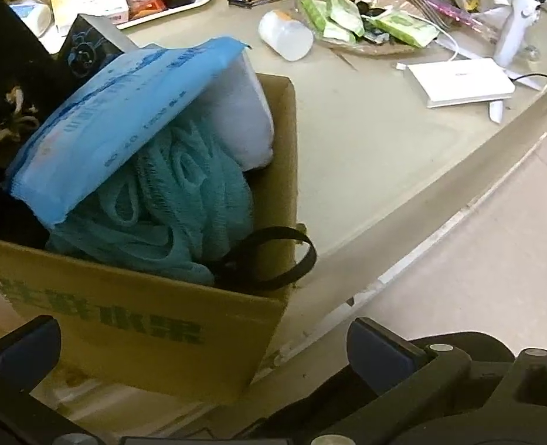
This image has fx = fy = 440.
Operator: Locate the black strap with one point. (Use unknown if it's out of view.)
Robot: 270,258
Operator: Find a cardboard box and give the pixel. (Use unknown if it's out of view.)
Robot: 106,328
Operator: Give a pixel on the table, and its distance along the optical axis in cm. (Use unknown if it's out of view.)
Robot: 376,141, 50.7 cm
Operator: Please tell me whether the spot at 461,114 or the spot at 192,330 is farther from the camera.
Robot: the spot at 461,114
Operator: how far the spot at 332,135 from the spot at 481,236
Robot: 69.2 cm
